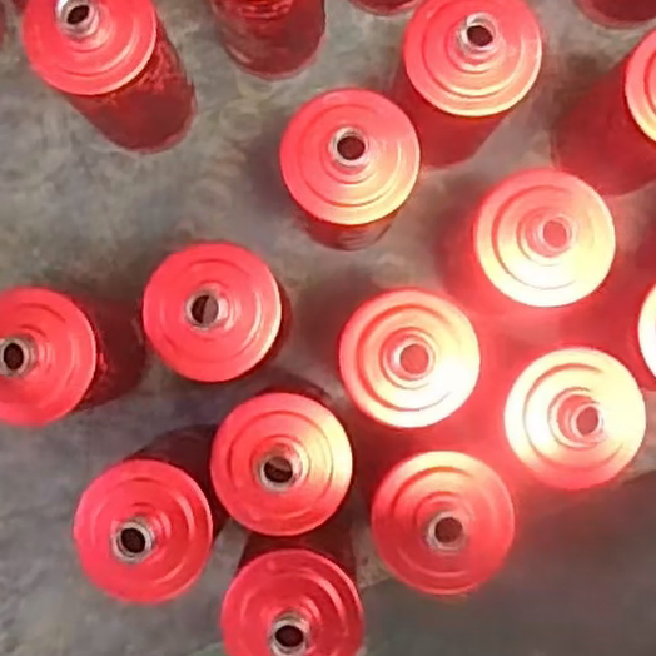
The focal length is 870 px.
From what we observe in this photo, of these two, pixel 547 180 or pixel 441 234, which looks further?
pixel 441 234

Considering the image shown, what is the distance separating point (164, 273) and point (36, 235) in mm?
229

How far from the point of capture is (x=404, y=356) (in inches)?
20.07

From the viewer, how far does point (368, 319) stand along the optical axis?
21.06 inches

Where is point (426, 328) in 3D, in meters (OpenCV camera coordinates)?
(0.059, 0.000, 0.527)

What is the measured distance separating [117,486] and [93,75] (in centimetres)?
25.9

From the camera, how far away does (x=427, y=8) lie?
0.54m

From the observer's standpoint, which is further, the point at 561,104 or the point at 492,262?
the point at 561,104

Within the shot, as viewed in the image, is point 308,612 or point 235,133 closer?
point 308,612

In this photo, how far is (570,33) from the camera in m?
0.72

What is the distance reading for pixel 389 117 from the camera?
0.54 metres

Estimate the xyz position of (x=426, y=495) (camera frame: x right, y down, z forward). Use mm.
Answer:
(59, 100, 534)

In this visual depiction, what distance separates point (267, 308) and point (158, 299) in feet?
0.22

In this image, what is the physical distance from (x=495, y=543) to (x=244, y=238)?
0.32m

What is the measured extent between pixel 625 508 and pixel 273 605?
0.42 metres

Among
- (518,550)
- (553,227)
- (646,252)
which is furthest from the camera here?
(518,550)

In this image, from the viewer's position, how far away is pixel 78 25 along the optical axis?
52.8cm

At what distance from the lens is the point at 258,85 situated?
2.354ft

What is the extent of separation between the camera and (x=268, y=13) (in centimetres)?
56.8

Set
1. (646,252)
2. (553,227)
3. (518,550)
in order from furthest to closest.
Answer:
1. (518,550)
2. (646,252)
3. (553,227)

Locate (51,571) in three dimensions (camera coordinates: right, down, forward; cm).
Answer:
(-22.3, 19.6, 70.8)

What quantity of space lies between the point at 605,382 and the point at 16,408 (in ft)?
1.17

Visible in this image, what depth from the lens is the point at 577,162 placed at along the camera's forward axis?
2.332 ft
